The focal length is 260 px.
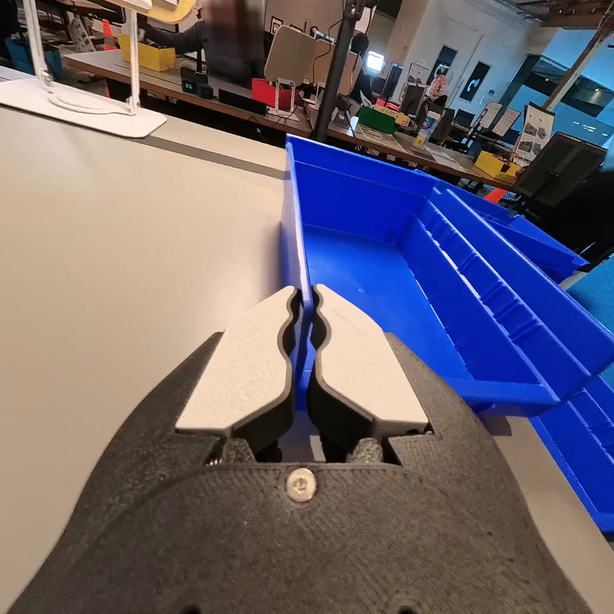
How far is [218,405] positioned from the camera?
0.069 m

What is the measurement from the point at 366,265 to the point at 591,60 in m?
8.527

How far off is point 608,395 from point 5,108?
35.74 inches

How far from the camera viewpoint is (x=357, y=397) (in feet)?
0.233

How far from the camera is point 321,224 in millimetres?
367

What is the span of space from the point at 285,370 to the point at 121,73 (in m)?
1.881

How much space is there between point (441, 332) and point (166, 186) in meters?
0.389

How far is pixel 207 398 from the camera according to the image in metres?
0.071

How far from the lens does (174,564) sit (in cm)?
4.1

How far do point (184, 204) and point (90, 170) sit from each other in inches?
4.76

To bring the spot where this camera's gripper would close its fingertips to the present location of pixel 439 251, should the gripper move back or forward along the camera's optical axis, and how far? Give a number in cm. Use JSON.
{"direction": "forward", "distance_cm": 16.8}

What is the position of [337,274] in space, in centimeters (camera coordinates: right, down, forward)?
(3.6, -3.8, 30.3)

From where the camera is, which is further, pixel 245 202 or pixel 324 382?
pixel 245 202

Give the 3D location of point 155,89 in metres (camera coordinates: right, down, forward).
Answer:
(-0.766, -1.102, 1.303)

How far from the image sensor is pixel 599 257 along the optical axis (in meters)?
1.535

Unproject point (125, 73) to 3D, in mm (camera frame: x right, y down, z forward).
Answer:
(-911, -1171, 1291)

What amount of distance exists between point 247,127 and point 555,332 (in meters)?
1.761

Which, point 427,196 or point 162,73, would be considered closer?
point 427,196

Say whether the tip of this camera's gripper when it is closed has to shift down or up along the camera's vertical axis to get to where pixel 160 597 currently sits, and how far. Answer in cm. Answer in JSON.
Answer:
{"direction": "down", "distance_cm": 5.1}

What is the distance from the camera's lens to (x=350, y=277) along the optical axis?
1.004 feet

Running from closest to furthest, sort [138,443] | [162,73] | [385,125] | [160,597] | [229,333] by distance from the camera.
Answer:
1. [160,597]
2. [138,443]
3. [229,333]
4. [162,73]
5. [385,125]

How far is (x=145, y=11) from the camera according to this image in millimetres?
391

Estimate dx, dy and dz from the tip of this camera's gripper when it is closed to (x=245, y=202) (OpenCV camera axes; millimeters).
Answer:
(-88, -142, 228)

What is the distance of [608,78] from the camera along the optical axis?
4845mm

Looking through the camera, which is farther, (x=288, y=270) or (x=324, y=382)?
(x=288, y=270)

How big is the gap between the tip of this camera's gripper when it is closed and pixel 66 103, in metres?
0.569

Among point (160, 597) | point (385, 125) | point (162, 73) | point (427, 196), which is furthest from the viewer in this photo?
point (385, 125)
